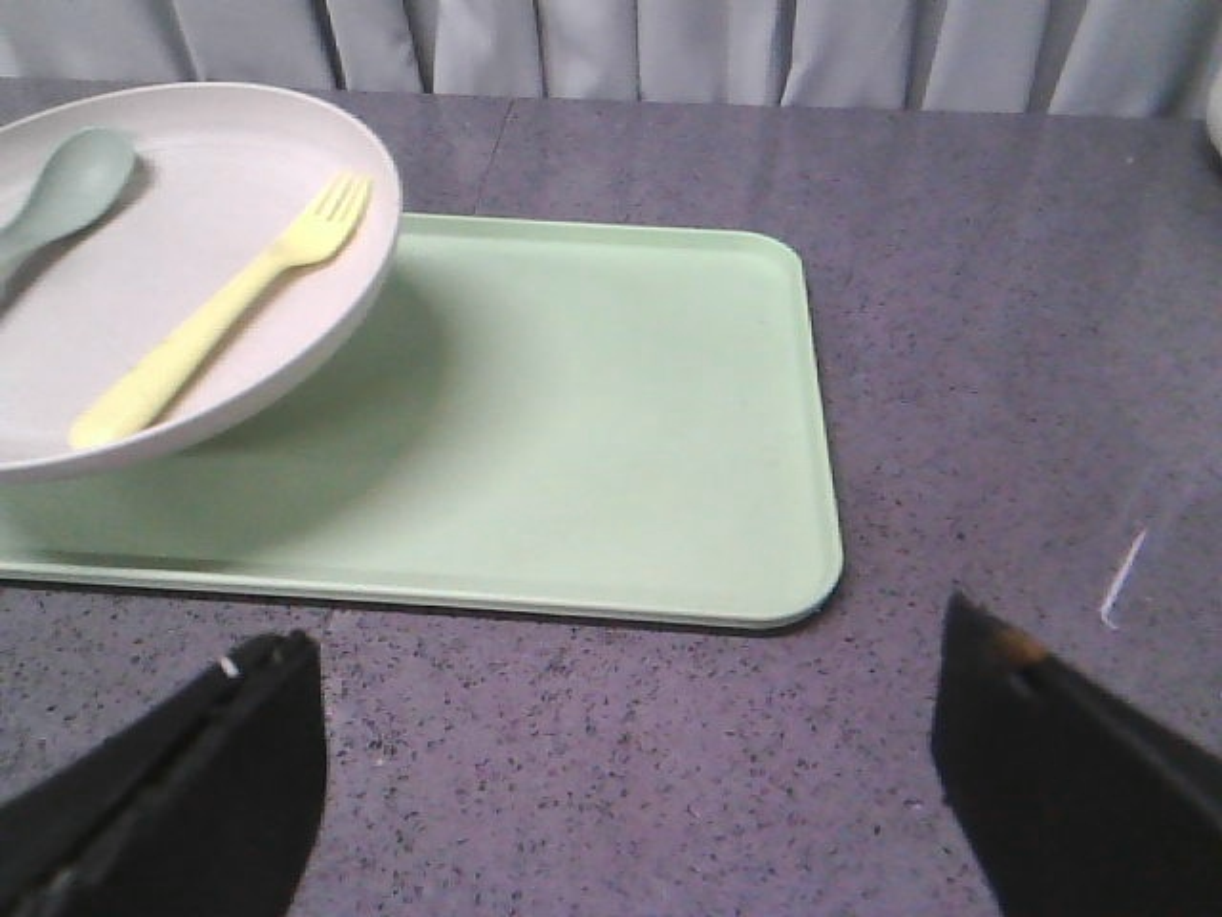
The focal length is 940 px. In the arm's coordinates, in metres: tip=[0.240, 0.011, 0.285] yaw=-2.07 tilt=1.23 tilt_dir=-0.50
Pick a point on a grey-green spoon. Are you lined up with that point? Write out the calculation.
Grey-green spoon: at (86, 170)
Where the gripper would land if lowered straight down: below the image
Error right in the image ≈ -0.238 m
Error up in the image ≈ 0.340 m
Image right, in the arm's axes = (cos(yaw), sin(yaw)) = (cos(-2.07), sin(-2.07)) = (-0.479, -0.878)
Image up, in the arm's axes = (-sin(yaw), cos(yaw)) = (0.878, -0.479)
Move = error right × image right + error up × image up = -0.238 × (-0.479, -0.878) + 0.340 × (0.878, -0.479) = (0.413, 0.046) m
Target = tip + move = (0.240, 0.011) + (0.413, 0.046) = (0.653, 0.057) m
Length of the move = √(0.413² + 0.046²) = 0.416 m
Lined up (within 0.02 m)? 0.416 ≥ 0.02, so no
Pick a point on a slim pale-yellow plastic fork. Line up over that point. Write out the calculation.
Slim pale-yellow plastic fork: at (134, 402)
Where the gripper would land if lowered straight down: below the image
Error right in the image ≈ -0.184 m
Error up in the image ≈ 0.215 m
Image right, in the arm's axes = (cos(yaw), sin(yaw)) = (cos(-2.07), sin(-2.07)) = (-0.479, -0.878)
Image up, in the arm's axes = (-sin(yaw), cos(yaw)) = (0.878, -0.479)
Move = error right × image right + error up × image up = -0.184 × (-0.479, -0.878) + 0.215 × (0.878, -0.479) = (0.277, 0.059) m
Target = tip + move = (0.240, 0.011) + (0.277, 0.059) = (0.517, 0.070) m
Length of the move = √(0.277² + 0.059²) = 0.283 m
Lined up before the move (within 0.02 m)? 0.283 ≥ 0.02, so no
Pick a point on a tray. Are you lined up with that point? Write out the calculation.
Tray: at (566, 421)
Where the gripper would land if lowered straight down: below the image
Error right in the image ≈ -0.023 m
Error up in the image ≈ 0.251 m
Image right, in the arm's axes = (cos(yaw), sin(yaw)) = (cos(-2.07), sin(-2.07)) = (-0.479, -0.878)
Image up, in the arm's axes = (-sin(yaw), cos(yaw)) = (0.878, -0.479)
Move = error right × image right + error up × image up = -0.023 × (-0.479, -0.878) + 0.251 × (0.878, -0.479) = (0.231, -0.100) m
Target = tip + move = (0.240, 0.011) + (0.231, -0.100) = (0.471, -0.089) m
Length of the move = √(0.231² + (-0.100)²) = 0.252 m
Lined up (within 0.02 m)? 0.252 ≥ 0.02, so no
